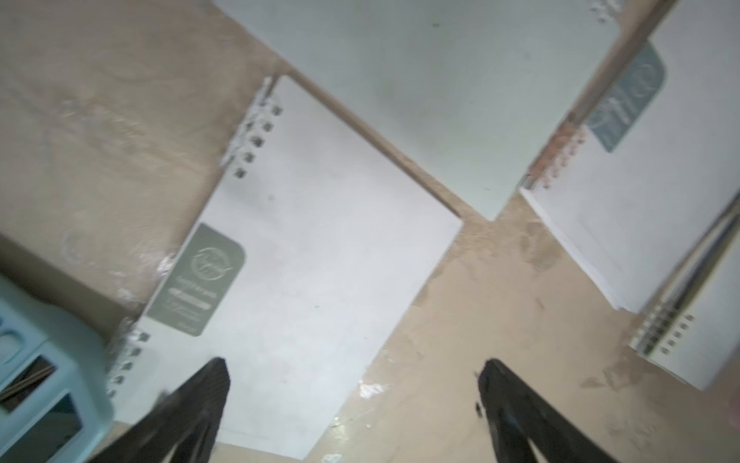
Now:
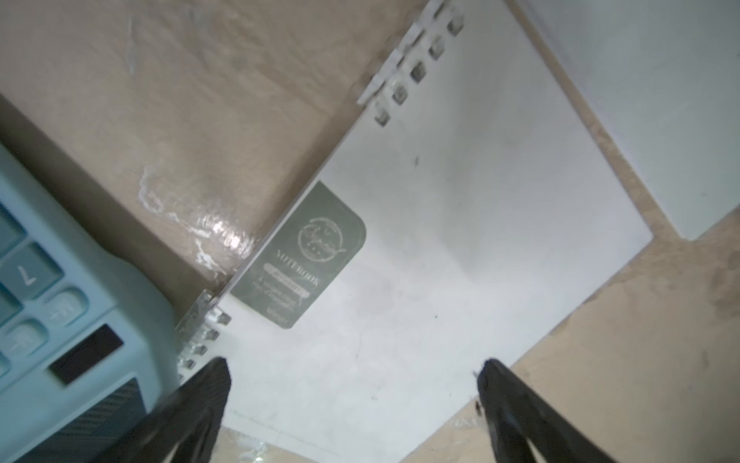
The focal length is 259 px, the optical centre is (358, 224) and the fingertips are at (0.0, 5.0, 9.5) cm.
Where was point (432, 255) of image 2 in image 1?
[302, 261]
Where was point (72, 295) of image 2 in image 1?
[10, 338]
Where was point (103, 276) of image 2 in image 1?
[35, 319]
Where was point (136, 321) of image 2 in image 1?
[67, 350]
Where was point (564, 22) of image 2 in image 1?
[359, 94]
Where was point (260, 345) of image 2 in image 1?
[176, 353]
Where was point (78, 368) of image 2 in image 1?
[20, 396]
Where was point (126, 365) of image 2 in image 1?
[60, 384]
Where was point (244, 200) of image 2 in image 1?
[150, 243]
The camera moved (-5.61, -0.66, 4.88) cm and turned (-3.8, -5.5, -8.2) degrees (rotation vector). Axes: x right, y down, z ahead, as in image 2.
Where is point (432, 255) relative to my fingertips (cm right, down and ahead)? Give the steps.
Same point in image 1: (302, 261)
Lens distortion: small
With the camera's turn undone = (302, 261) rotated by (3.8, 5.5, 8.2) degrees = (324, 237)
Disparity in x = 324 − 432 = -108 px
Pixels from centre = 324 − 358 = -34 px
Depth = (focal length × move right − pixels from centre × move ahead) / disparity = (259 × (-5.61) − (-34) × 4.88) / (-108) = (-1452.99 − (-165.92)) / (-108) = -1287.07 / (-108) = 11.9 cm
Right of the camera = (x − centre x) × depth / focal length = (432 − 358) × 11.9 / 259 = 3.4 cm
Down from the camera = (y − centre y) × depth / focal length = (255 − 224) × 11.9 / 259 = 1.4 cm
From the fingertips = (right, down, depth) − fingertips = (3.4, 1.4, 11.9) − (0.0, 5.0, 9.5) = (3.4, -3.6, 2.4) cm
Between the fingers? no
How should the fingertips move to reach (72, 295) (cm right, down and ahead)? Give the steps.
Same point in image 1: (10, 338)
Lens distortion: small, but non-square pixels can throw off triangulation
Depth by eye ≈ 8.8 cm
Right of the camera = (x − centre x) × depth / focal length = (72 − 358) × 8.8 / 259 = -9.7 cm
Down from the camera = (y − centre y) × depth / focal length = (295 − 224) × 8.8 / 259 = 2.4 cm
From the fingertips = (right, down, depth) − fingertips = (-9.7, 2.4, 8.8) − (0.0, 5.0, 9.5) = (-9.7, -2.6, -0.7) cm
Between the fingers? no
